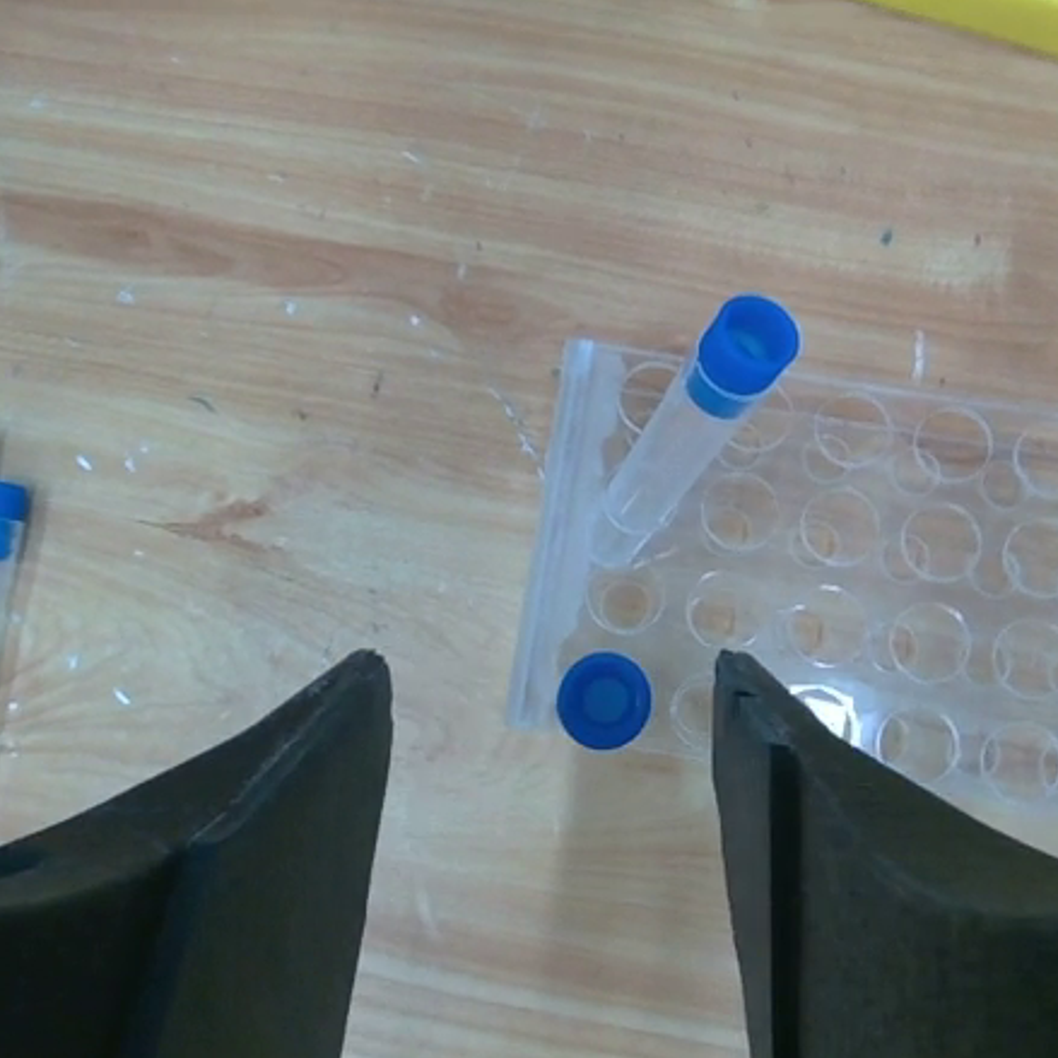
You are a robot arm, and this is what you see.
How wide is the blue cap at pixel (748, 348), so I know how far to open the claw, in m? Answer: 0.012 m
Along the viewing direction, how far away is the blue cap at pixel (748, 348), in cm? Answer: 14.6 cm
